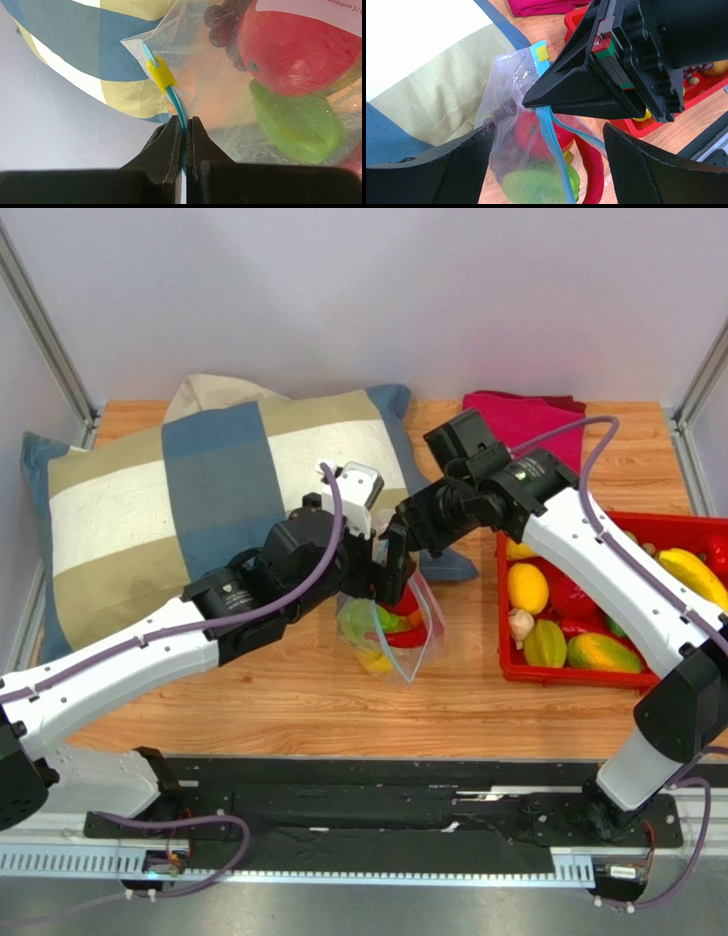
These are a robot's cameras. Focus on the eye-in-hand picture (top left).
Operator: From the camera, how far is the point at (18, 37)?
Robot: Close to 25.8 inches.
Operator: How far apart are the point at (129, 199) and the point at (18, 37) in real space, point to point?
Robot: 30.0 inches
Operator: At what distance from the camera does the point at (146, 157) appear?
Robot: 3.5 inches.
Operator: Does the point at (69, 154) fall at a range of less than 30 inches from the camera? Answer yes or no.
Robot: yes
